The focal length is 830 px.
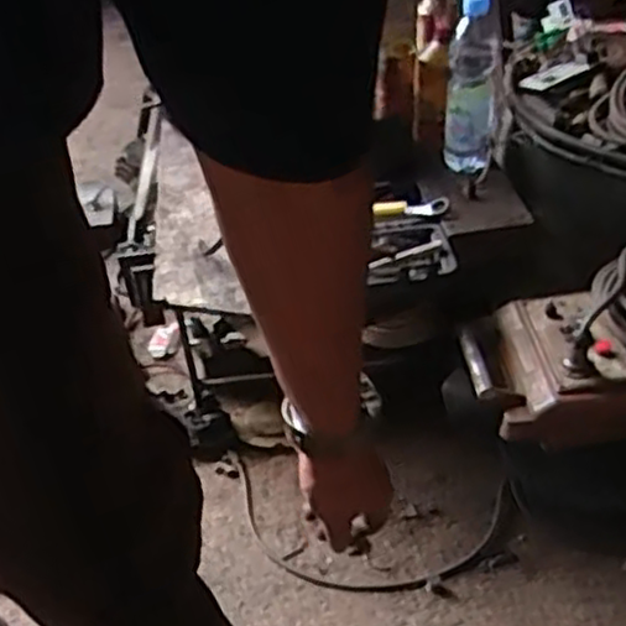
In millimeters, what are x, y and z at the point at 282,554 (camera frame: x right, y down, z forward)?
(-45, 361, 1187)

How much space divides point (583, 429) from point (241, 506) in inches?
20.96

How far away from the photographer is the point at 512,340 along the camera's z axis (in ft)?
3.590

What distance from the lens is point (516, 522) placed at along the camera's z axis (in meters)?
1.175

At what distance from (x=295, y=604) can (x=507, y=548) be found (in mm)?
316

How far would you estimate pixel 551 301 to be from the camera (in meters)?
1.106

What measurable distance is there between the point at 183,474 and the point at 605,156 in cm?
82.3

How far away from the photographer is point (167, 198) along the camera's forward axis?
1.386m

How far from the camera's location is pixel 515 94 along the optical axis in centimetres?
133.5

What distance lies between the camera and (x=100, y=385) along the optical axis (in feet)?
1.893

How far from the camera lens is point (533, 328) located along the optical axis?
1.088 metres

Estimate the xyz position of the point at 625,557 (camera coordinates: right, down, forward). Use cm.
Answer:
(44.0, 34.5, 111.9)

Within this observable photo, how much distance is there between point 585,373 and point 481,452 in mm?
303

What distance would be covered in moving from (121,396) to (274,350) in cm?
11.8

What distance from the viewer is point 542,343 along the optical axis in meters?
1.061

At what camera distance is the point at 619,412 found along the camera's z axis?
3.303ft

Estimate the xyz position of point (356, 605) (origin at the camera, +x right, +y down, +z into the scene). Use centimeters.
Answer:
(6.1, 40.8, 110.0)

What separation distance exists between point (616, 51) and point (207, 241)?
0.738 meters
